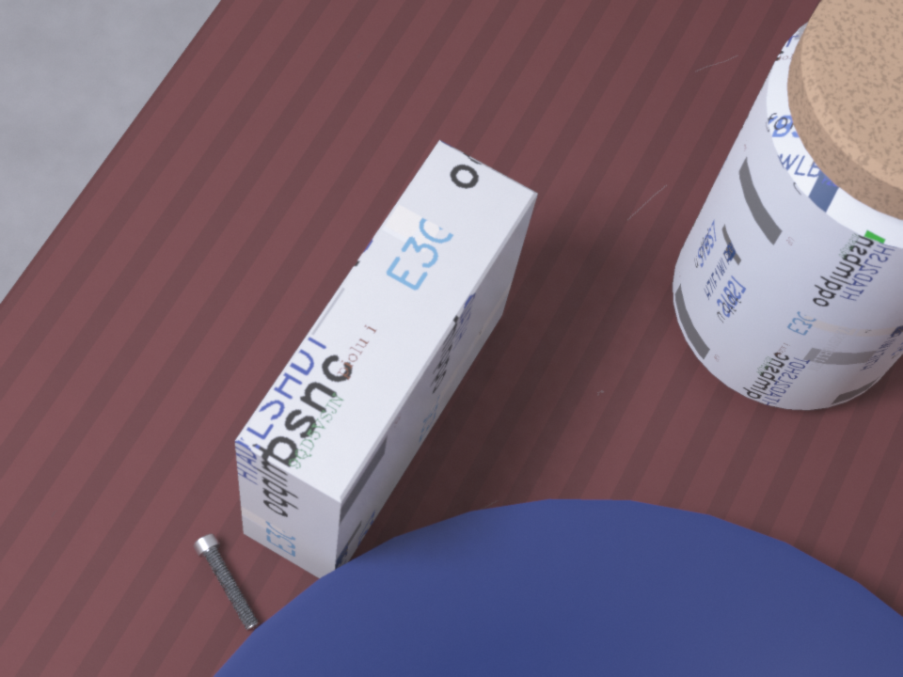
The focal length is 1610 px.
> what depth is the surface at (269, 195) at
Tell me briefly.
I'd say 0.460 m.
> what depth is the box seen at (381, 362) at
Tell me briefly.
I'd say 0.364 m.
> what depth is the bolt seen at (226, 579) at
Tell me briefly.
I'd say 0.410 m.
> what depth is the surface at (751, 543) at
Tell me briefly.
I'd say 0.410 m.
> what depth is the surface at (304, 619) at
Tell me briefly.
I'd say 0.392 m.
> what depth is the surface at (671, 639) at
Tell me briefly.
I'd say 0.408 m.
> Camera distance of the surface at (800, 11)? Tell me briefly.
It's about 0.503 m away.
